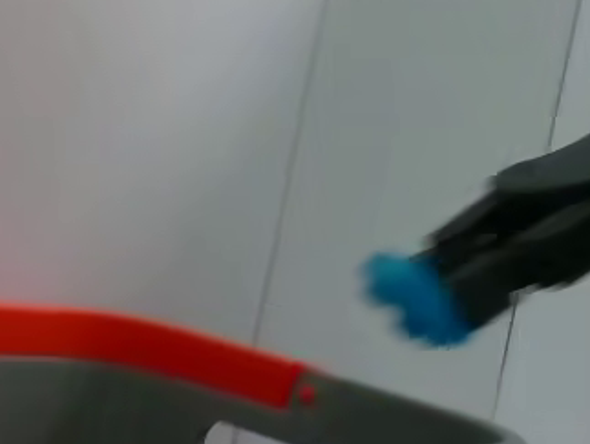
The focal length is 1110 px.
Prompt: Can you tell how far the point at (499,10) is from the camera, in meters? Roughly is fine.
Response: About 0.87 m

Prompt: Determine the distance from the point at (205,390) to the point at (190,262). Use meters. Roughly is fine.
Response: About 0.12 m

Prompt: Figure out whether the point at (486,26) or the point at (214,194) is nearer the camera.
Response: The point at (214,194)

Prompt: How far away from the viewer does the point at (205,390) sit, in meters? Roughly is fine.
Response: About 0.55 m

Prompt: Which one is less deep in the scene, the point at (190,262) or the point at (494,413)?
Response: The point at (190,262)

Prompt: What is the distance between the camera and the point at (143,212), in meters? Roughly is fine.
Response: About 0.62 m

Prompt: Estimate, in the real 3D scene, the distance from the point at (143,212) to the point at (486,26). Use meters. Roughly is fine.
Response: About 0.37 m

